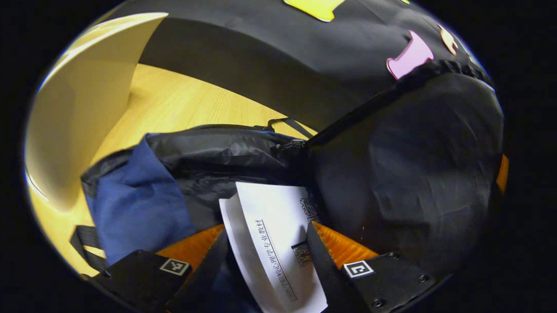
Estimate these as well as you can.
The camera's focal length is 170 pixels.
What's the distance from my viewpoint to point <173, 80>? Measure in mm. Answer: 280 mm
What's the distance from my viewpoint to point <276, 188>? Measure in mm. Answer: 148 mm
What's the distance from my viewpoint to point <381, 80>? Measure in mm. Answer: 336 mm
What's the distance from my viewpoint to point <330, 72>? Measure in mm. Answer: 350 mm
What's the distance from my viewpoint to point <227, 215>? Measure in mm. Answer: 126 mm
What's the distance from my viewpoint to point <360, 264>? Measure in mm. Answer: 61 mm
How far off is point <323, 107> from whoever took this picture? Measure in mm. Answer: 421 mm
